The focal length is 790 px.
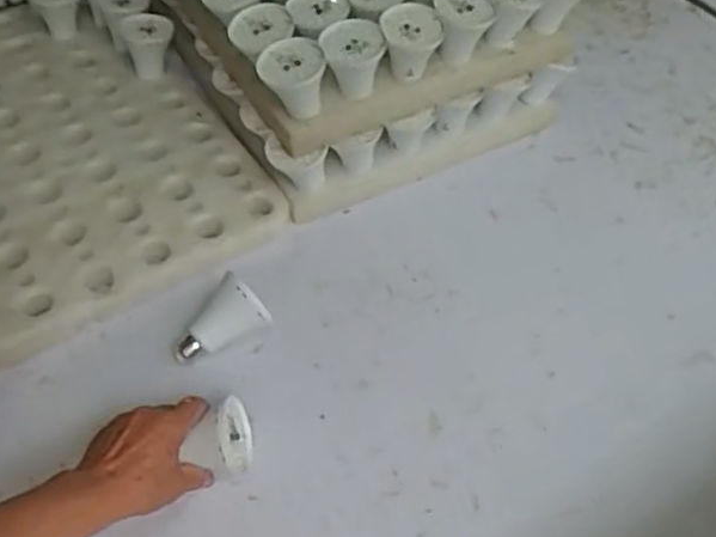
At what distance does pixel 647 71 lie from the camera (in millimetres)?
1060

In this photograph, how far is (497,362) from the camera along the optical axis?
0.753 m

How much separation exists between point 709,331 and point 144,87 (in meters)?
0.705

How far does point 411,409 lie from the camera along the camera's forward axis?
0.722 metres

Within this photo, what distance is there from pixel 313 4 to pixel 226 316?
1.099 ft

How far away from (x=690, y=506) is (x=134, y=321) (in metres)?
0.525

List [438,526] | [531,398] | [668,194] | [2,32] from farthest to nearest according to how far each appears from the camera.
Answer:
[2,32] → [668,194] → [531,398] → [438,526]

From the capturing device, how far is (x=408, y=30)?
784 mm

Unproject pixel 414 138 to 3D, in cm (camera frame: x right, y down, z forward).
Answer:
(6.3, -14.7, 87.7)

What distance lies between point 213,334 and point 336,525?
210mm

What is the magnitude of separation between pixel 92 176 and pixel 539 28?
0.531 meters

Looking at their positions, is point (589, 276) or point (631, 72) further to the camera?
point (631, 72)

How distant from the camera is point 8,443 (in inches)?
28.67

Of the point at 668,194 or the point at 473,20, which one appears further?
the point at 668,194

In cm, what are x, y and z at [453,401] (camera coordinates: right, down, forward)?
(8.8, 12.1, 72.5)

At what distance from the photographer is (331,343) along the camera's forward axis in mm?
775

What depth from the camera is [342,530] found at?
0.649m

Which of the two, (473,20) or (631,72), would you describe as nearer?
(473,20)

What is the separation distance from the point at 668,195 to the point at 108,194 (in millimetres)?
631

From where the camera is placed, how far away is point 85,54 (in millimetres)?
1027

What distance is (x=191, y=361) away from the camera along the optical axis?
751 millimetres

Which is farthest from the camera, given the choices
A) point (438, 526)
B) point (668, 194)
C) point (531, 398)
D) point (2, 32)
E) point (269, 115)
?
point (2, 32)

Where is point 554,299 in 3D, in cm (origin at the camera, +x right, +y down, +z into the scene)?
(20.0, 3.1, 80.0)
